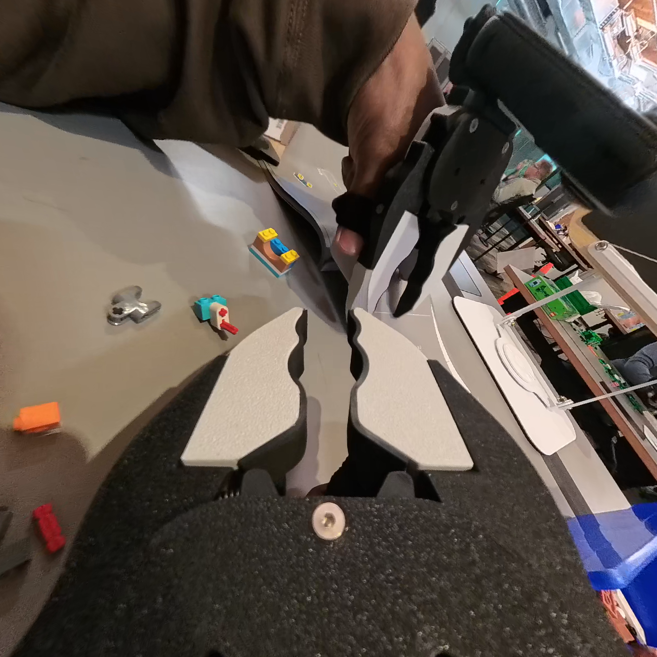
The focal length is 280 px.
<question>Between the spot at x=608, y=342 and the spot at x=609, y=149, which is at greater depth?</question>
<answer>spot at x=608, y=342</answer>
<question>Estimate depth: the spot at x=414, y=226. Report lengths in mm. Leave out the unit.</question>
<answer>174</answer>
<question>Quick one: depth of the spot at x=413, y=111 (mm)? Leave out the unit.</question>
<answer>163</answer>
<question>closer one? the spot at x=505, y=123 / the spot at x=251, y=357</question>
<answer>spot at x=251, y=357</answer>
